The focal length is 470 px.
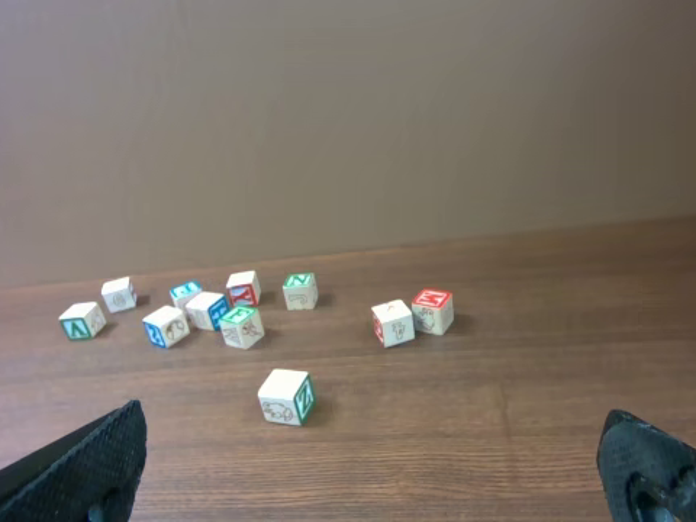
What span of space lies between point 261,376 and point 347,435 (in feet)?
0.370

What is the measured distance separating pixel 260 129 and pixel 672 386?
496 mm

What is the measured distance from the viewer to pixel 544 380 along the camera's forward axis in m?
0.358

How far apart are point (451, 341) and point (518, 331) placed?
0.202ft

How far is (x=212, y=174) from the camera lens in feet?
2.012

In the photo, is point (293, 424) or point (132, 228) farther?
point (132, 228)

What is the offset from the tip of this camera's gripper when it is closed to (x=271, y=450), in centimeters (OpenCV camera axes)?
(-5.9, 10.2, 24.8)

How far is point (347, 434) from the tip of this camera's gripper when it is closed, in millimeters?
265

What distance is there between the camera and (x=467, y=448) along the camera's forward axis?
12.34 inches

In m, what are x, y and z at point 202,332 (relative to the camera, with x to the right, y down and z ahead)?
(-0.154, 0.076, 0.508)

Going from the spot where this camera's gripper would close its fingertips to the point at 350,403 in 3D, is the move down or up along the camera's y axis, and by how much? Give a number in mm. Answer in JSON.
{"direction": "down", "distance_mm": 78}

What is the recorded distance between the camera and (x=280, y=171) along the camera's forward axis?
0.603 m

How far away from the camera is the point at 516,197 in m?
0.591

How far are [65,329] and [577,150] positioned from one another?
2.065ft

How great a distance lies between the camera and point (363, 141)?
577mm

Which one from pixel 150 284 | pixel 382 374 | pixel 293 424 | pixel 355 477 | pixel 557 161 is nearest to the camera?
pixel 355 477

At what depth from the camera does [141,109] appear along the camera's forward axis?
584 mm

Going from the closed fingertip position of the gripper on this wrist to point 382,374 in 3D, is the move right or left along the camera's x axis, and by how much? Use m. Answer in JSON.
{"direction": "right", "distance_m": 0.025}

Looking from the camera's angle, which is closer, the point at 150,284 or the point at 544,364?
the point at 544,364

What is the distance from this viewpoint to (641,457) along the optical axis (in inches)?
3.07

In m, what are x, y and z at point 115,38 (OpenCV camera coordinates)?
(-0.266, -0.256, 0.549)

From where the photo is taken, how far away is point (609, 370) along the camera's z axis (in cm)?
35.5

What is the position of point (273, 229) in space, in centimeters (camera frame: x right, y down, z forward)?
(-9.9, -4.2, 64.1)

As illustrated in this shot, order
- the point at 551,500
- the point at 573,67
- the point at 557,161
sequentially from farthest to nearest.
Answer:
the point at 557,161, the point at 573,67, the point at 551,500

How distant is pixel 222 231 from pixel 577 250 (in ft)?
1.492

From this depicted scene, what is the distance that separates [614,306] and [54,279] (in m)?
0.732
